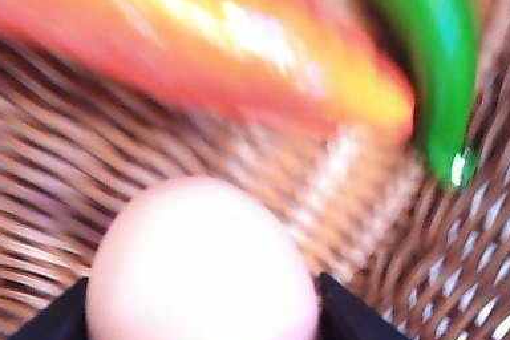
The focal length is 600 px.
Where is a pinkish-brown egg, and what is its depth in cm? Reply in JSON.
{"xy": [202, 311], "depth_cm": 7.8}
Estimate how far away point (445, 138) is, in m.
0.15
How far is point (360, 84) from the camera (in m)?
0.14
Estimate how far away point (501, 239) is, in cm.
15.1
